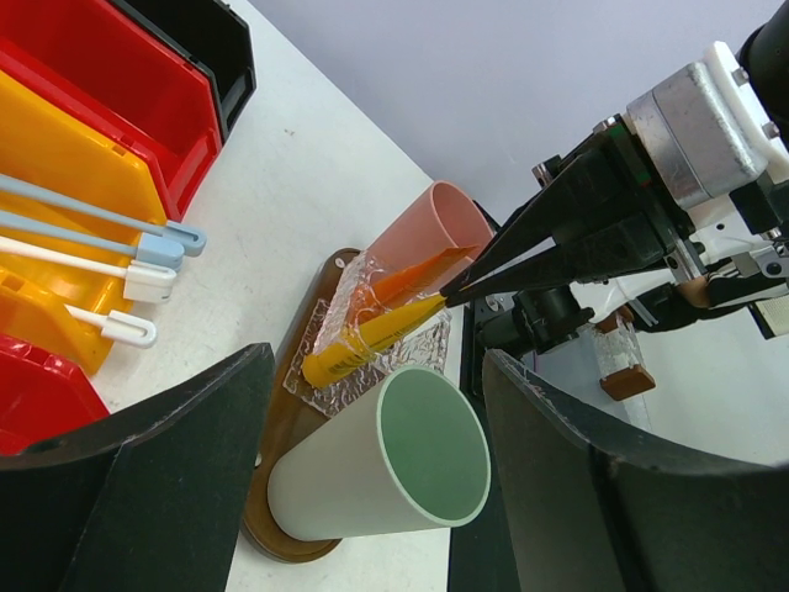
Still short of the pink cup seen at x=425, y=227 after the jaws advance 0.11 m straight ahead?
a: No
b: Yes

b

Does reaching the pink cup seen at x=425, y=227 mean moving the hand left or right?
a: left
b: right

b

If the gripper moves 0.4 m in the direction it points, is it still short of the yellow bin seen at x=49, y=162, or not?
a: Yes
b: No

b

How far ahead of your fingertips is the toothbrushes seen at x=100, y=241, counting only the way the gripper faces?
a: 0.061 m
b: 0.132 m

b

How far away along the pointing direction is the yellow toothpaste tube seen at x=371, y=339 from the gripper fingertips?
a: 0.108 m
b: 0.056 m

a

If I wanted my jaws lined up with the toothbrushes seen at x=100, y=241, how far would I slide sideways?
a: right by 0.177 m
b: left by 0.177 m

b

Is the yellow toothpaste tube seen at x=371, y=339 further left than the gripper is?
a: Yes
b: No

a

Compute the lateral displacement of the yellow bin seen at x=49, y=162 from the center of the fingertips.
a: right by 0.209 m
b: left by 0.209 m

b

